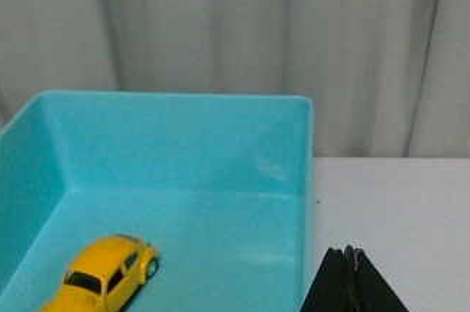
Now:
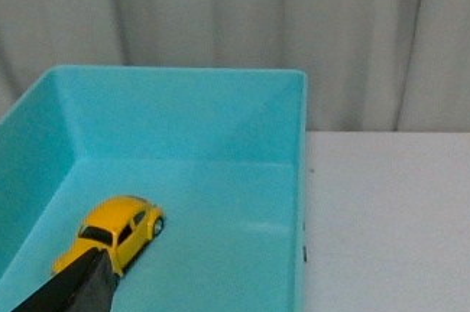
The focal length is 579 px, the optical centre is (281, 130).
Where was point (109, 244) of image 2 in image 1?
[97, 292]
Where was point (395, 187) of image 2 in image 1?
[407, 219]
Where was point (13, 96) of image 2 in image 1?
[0, 120]
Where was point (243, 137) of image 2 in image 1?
[245, 167]
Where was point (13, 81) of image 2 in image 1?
[1, 103]
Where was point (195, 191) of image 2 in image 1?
[193, 225]
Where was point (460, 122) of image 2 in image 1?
out of view
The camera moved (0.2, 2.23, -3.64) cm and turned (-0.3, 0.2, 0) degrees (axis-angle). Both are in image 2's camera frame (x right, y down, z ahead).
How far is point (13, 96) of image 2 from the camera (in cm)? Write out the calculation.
Same point in image 1: (0, 120)
Lens distortion: small
Without the rotation = (0, 120) rotated by (0.3, -0.2, 0) degrees = (-3, 117)
Shift in y = 117 - 96 = 21 px
Pixels from centre = 117 - 130 = -13 px
Depth = (focal length * move down - pixels from centre * move ahead) / shift = (579 * 2.23 - (-13) * (-3.64)) / 21 = (1291.17 - 47.32) / 21 = 1243.85 / 21 = 59.2 cm
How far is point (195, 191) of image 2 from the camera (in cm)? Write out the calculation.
Same point in image 1: (193, 225)
Lens distortion: small
Without the rotation = (193, 225) rotated by (0.3, -0.2, 0) degrees = (191, 222)
Shift in y = 222 - 191 = 31 px
Pixels from centre = 222 - 130 = 92 px
Depth = (focal length * move down - pixels from centre * move ahead) / shift = (579 * 2.23 - 92 * (-3.64)) / 31 = (1291.17 - (-334.88)) / 31 = 1626.05 / 31 = 52.5 cm
